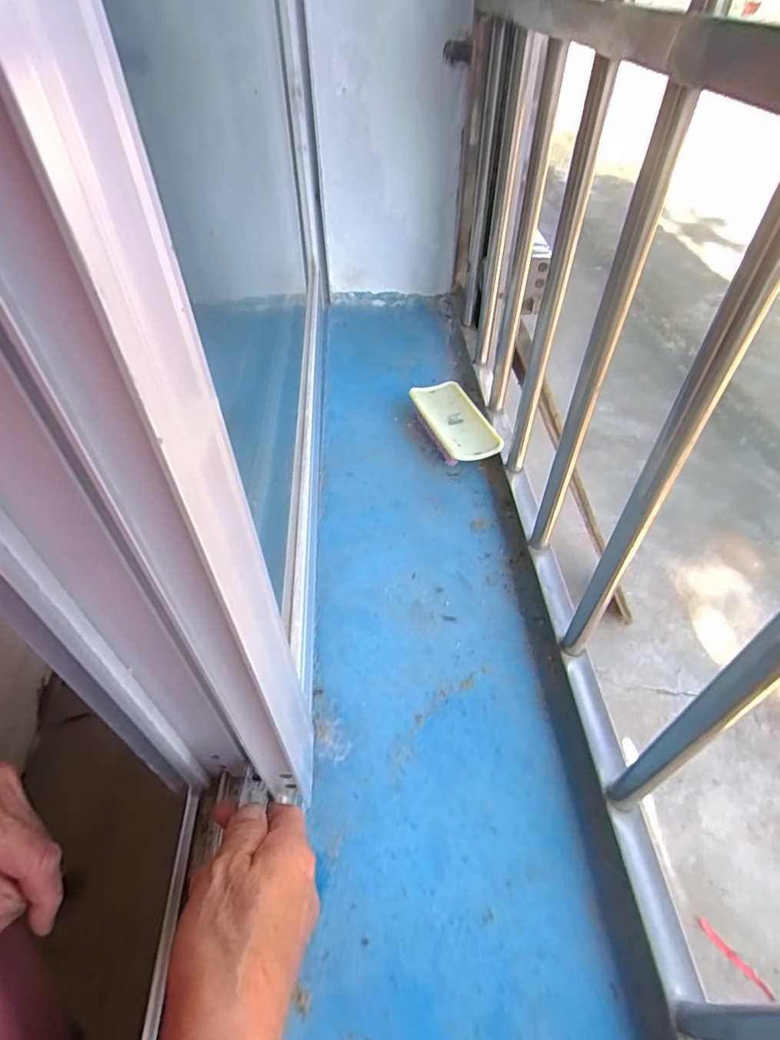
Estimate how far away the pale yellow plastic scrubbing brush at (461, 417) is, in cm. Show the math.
Edge pixels: (426, 386), (482, 460)
True span across the line of sight ≈ 10.9 cm
Span in pixels = √((482 − 426)² + (460 − 386)²) = 93 px
Focal length ≈ 520 px
Distance = focal length × true span / span in pixels = 520 × 10.9 / 93 = 60.9 cm
